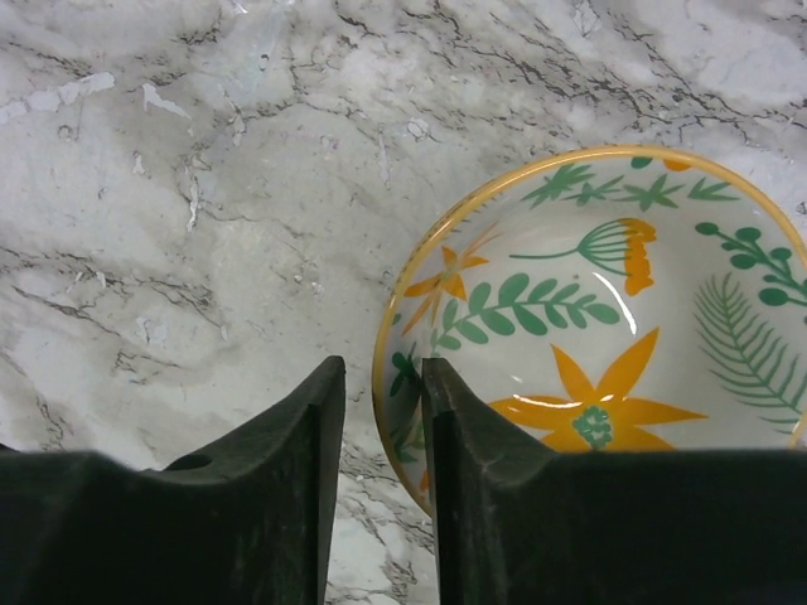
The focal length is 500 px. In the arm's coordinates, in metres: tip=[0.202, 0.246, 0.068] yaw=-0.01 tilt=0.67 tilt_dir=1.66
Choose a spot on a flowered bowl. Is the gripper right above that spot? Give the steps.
Flowered bowl: at (612, 293)
Going straight down, the gripper lands at: (383, 365)
Offset right in the picture ≈ 0.076 m
Offset up in the picture ≈ 0.018 m
Picture right, in the arm's axes = (cos(yaw), sin(yaw)) = (cos(-0.01), sin(-0.01)) = (1.000, -0.010)
Picture up, in the arm's axes = (-sin(yaw), cos(yaw)) = (0.010, 1.000)
Move = offset right × picture right + offset up × picture up = 0.076 × (1.000, -0.010) + 0.018 × (0.010, 1.000) = (0.076, 0.017) m
Goal = tip + move = (0.202, 0.246) + (0.076, 0.017) = (0.278, 0.263) m
Distance to move = √(0.076² + 0.017²) = 0.078 m
Lined up (within 0.02 m)? 0.078 ≥ 0.02, so no
